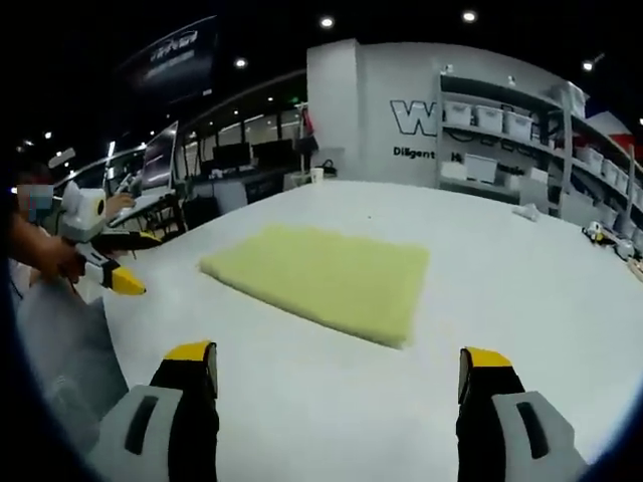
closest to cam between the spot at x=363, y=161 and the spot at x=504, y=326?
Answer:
spot at x=504, y=326
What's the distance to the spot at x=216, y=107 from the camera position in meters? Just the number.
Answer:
3.54
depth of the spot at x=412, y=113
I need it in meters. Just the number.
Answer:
2.07
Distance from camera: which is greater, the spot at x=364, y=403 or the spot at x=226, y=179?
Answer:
spot at x=226, y=179
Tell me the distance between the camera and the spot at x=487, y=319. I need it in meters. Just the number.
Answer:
0.20
